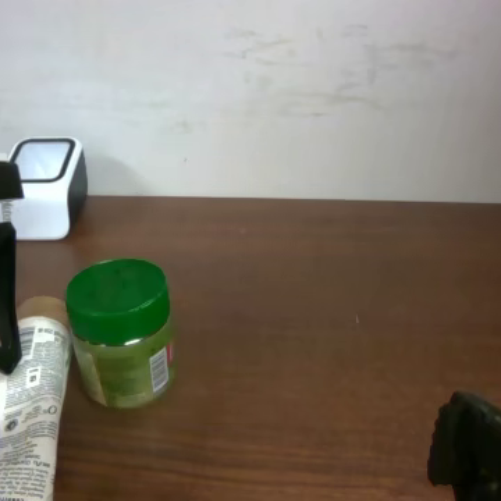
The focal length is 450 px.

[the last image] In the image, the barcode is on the left.
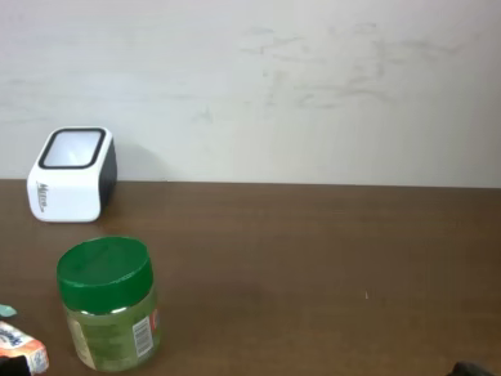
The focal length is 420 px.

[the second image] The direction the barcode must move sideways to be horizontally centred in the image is right.
